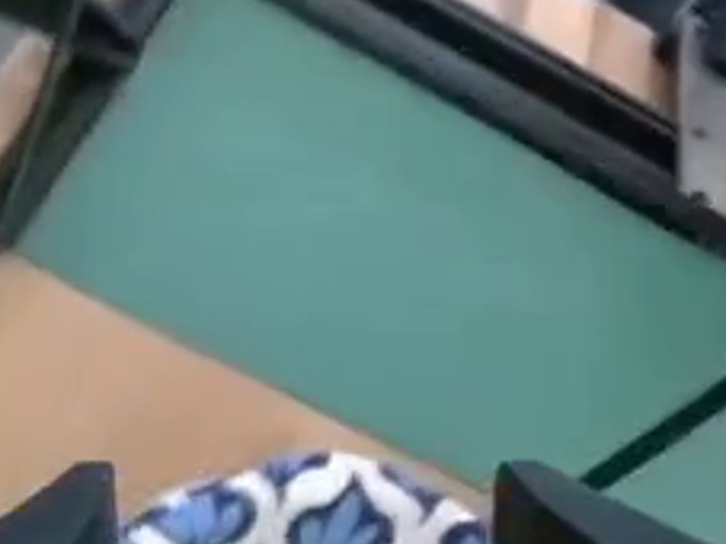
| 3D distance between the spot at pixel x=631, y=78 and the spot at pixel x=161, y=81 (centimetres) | 33.5 |
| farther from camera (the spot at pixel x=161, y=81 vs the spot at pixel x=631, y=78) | spot at pixel x=631, y=78 |
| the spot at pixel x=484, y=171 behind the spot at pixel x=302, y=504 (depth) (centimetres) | 29.4 |
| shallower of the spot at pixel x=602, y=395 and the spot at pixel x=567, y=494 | spot at pixel x=567, y=494 |
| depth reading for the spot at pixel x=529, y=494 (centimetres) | 9.9 |
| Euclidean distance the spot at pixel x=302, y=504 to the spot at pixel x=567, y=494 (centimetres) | 17.5 |
